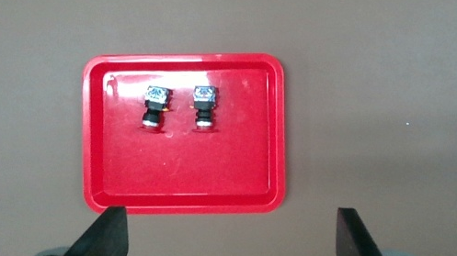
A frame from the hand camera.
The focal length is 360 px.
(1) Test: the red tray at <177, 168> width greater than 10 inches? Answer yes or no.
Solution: Yes
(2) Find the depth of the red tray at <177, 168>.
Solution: 24.2 inches
